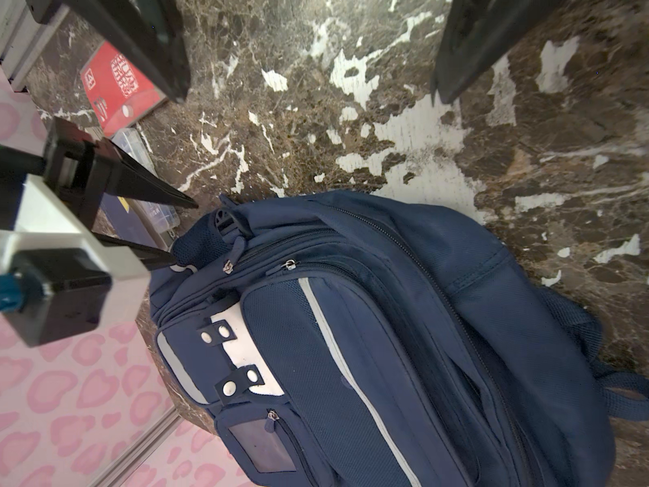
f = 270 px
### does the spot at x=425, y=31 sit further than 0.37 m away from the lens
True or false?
false

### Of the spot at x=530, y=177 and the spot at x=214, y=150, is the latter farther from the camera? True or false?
true

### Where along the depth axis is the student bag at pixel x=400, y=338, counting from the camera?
about 0.18 m

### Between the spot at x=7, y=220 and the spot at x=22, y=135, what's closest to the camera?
the spot at x=7, y=220

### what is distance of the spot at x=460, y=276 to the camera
about 0.17 m

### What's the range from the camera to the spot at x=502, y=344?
about 0.17 m

